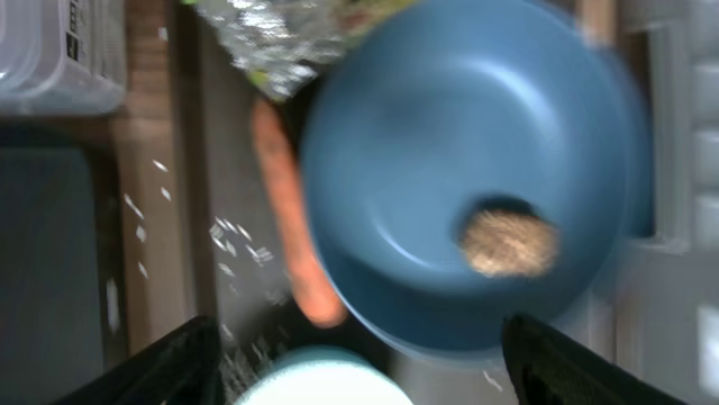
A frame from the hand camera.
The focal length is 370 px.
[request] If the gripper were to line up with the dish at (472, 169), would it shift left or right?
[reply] Right.
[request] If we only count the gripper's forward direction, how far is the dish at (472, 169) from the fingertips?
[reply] ~15.9 cm.
